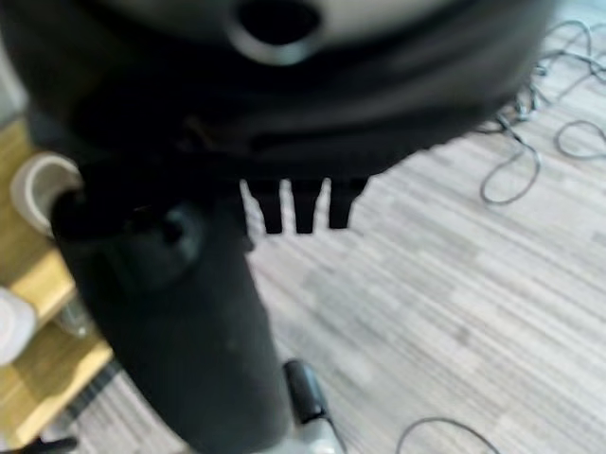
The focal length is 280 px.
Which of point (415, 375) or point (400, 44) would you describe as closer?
point (400, 44)

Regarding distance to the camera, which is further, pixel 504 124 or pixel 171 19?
pixel 504 124

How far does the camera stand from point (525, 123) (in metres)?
0.680

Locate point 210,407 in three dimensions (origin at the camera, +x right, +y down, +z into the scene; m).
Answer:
(-0.025, 0.046, 0.076)

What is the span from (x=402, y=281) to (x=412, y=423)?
0.807ft

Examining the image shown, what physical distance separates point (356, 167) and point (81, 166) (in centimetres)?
5.6

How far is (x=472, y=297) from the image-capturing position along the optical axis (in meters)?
0.549

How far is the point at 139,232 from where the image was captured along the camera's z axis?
5.2 centimetres

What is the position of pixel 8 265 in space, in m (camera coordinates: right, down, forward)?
(-0.404, 0.041, 0.382)

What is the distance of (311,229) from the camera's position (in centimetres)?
13.5

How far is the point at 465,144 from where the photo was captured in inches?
27.02

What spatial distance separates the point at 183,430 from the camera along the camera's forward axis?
7.8cm

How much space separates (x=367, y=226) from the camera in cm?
63.8

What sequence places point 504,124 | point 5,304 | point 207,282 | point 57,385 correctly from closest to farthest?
point 207,282 < point 5,304 < point 57,385 < point 504,124

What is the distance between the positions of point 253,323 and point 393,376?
0.522 meters

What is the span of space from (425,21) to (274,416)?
0.107m

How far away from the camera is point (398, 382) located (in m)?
0.507

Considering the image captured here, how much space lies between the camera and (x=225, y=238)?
6.6 centimetres

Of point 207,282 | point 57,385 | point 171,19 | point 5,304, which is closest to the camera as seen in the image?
point 171,19

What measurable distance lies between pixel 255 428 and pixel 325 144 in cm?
8.6

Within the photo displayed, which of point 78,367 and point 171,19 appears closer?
point 171,19

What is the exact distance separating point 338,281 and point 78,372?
0.483 m

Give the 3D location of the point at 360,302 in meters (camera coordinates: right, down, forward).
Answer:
(0.114, 0.135, 0.571)
